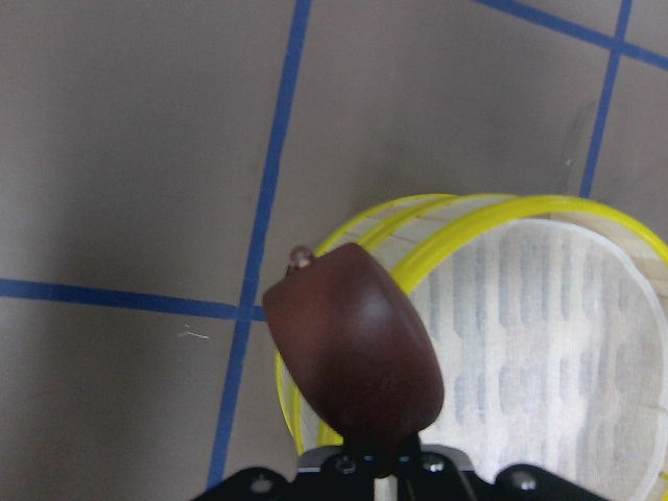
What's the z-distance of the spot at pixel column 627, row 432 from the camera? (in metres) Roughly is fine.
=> 0.30 m.
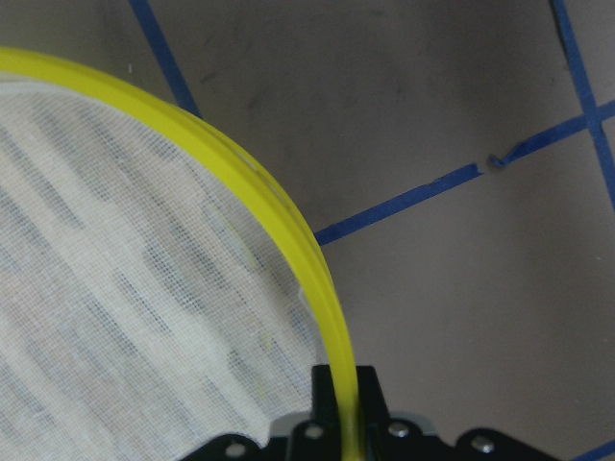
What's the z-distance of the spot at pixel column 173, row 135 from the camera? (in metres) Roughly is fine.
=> 0.11 m.
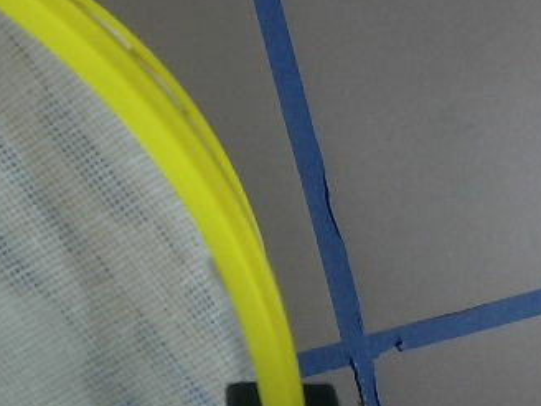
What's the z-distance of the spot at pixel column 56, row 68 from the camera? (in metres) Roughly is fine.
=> 0.15 m.
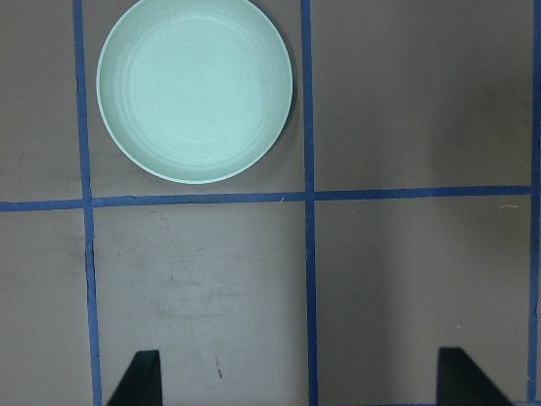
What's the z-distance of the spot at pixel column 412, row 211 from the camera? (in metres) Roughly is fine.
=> 0.49 m.
